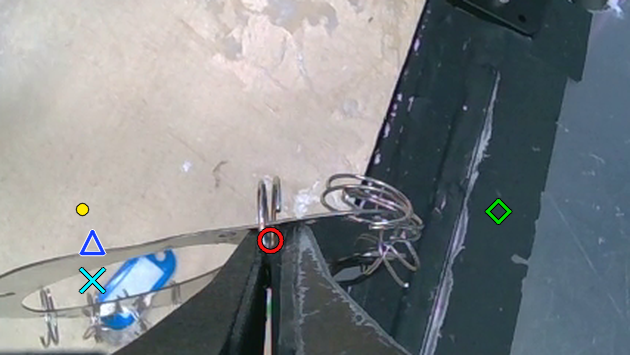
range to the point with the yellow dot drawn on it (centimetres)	32.8
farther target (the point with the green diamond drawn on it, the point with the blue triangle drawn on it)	point with the green diamond drawn on it
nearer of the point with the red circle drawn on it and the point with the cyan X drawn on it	point with the red circle drawn on it
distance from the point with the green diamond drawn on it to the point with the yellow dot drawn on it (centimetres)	24.3
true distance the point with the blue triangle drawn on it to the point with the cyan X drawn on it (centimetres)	1.9
